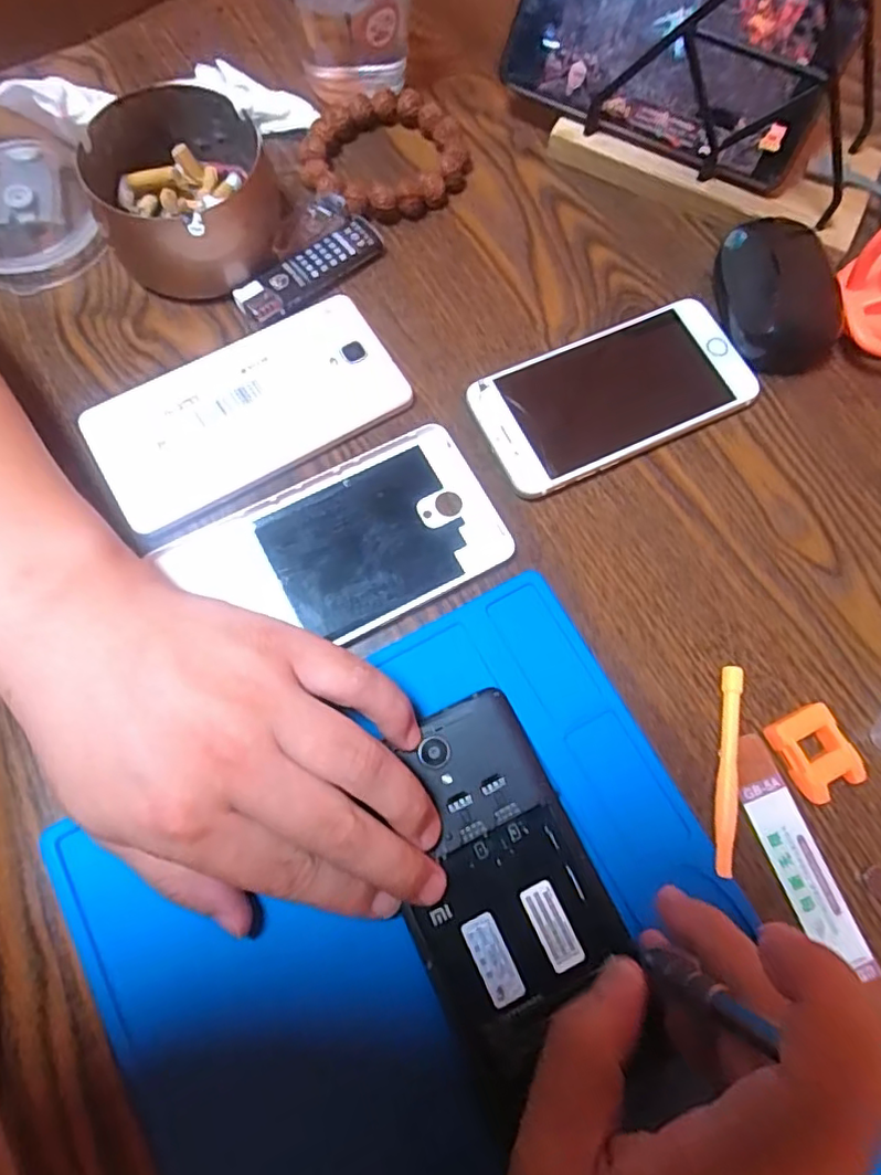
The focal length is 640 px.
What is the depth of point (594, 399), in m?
0.311
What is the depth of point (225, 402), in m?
0.300
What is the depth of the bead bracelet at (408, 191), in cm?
35.4
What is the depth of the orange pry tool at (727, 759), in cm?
26.6
